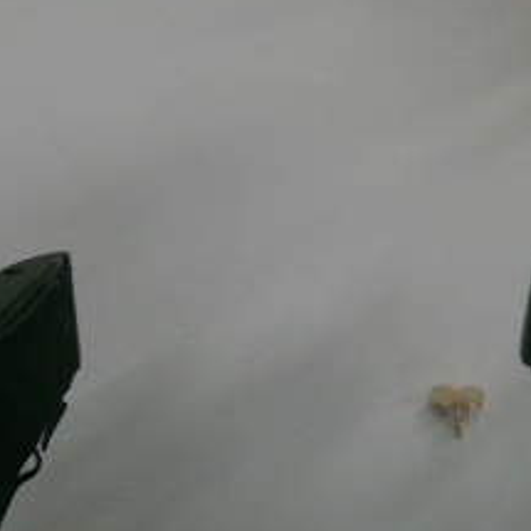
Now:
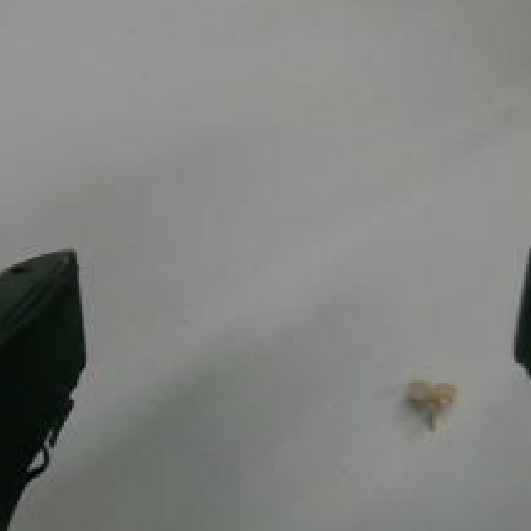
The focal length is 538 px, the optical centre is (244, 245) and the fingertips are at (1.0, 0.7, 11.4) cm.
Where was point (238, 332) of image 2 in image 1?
[242, 336]
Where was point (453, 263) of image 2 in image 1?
[469, 261]
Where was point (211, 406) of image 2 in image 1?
[214, 416]
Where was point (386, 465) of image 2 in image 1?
[409, 476]
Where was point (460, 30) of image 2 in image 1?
[465, 17]
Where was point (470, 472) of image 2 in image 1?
[504, 484]
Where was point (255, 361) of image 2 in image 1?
[262, 367]
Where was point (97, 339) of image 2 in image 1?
[91, 342]
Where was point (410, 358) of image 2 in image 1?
[431, 362]
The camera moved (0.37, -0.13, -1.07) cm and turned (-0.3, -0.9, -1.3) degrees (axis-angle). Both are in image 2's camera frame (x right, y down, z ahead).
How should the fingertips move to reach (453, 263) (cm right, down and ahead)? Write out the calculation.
Same point in image 1: (469, 261)
Lens distortion: small
Without the rotation = (469, 261) rotated by (0.3, 0.9, 1.3) degrees = (479, 264)
Shift in x = 479 - 453 = 26 px
Pixels from centre = 479 - 244 = 235 px
Depth = (focal length · move right - pixels from centre · move ahead) / shift = (538 · 0.37 - 235 · (-1.07)) / 26 = (199.06 - (-251.45)) / 26 = 450.51 / 26 = 17.3 cm
Right of the camera = (x - centre x) · depth / focal length = (453 - 244) · 17.3 / 538 = 6.7 cm
Down from the camera = (y - centre y) · depth / focal length = (263 - 245) · 17.3 / 538 = 0.6 cm
Offset = (right, down, depth) - fingertips = (6.7, 0.6, 17.3) - (1.0, 0.7, 11.4) = (5.7, -0.1, 5.9) cm
Would the fingertips close on that exact spot? no
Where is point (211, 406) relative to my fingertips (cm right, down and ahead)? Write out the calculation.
Same point in image 1: (214, 416)
Lens distortion: small
Without the rotation = (214, 416) rotated by (0.3, 0.9, 1.3) degrees = (219, 412)
Shift in x = 219 - 211 = 8 px, too small to triangulate
Depth ≈ 13.7 cm
Right of the camera = (x - centre x) · depth / focal length = (211 - 244) · 13.7 / 538 = -0.8 cm
Down from the camera = (y - centre y) · depth / focal length = (406 - 245) · 13.7 / 538 = 4.1 cm
Offset = (right, down, depth) - fingertips = (-0.8, 4.1, 13.7) - (1.0, 0.7, 11.4) = (-1.8, 3.4, 2.3) cm
Would the fingertips close on that exact spot? no
